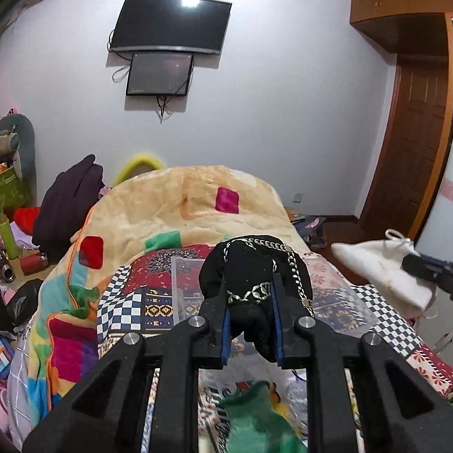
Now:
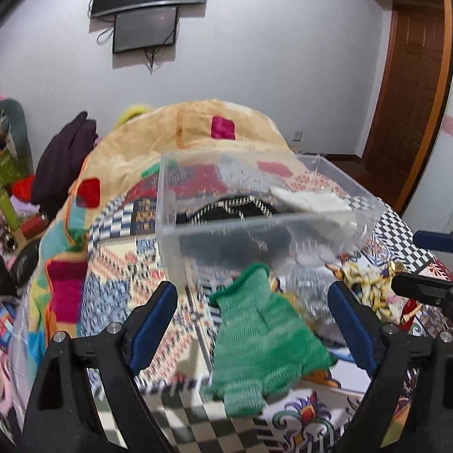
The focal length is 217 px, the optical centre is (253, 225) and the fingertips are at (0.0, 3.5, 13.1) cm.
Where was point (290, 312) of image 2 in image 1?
[285, 426]
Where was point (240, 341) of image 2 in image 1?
[247, 444]
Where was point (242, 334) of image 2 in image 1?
[249, 440]
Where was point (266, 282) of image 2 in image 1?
[267, 398]
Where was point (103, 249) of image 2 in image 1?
[116, 341]
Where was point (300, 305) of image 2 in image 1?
[291, 417]
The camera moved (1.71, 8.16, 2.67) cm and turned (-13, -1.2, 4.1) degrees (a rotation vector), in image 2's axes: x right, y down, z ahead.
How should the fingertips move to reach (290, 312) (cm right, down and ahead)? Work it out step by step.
Same point in image 1: (285, 426)
Lens distortion: too large to triangulate
Depth by eye ≈ 12.8 cm
Right of the camera ≈ 2.4 cm
Down from the camera ≈ 5.5 cm
Offset = (right, down, depth) − fingertips = (2.4, 5.5, 12.8) − (0.0, 3.5, 13.1) = (2.4, 2.0, -0.3) cm
Is that point where the fingertips would close? no
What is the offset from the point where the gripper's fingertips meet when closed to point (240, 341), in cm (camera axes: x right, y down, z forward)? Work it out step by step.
Same point in image 1: (247, 444)
Lens distortion: too large to triangulate
Depth by eye ≈ 11.7 cm
Right of the camera ≈ -0.8 cm
Down from the camera ≈ 6.9 cm
Offset = (right, down, depth) − fingertips = (-0.8, 6.9, 11.7) − (0.0, 3.5, 13.1) = (-0.8, 3.4, -1.4) cm
Is that point where the fingertips would close? no
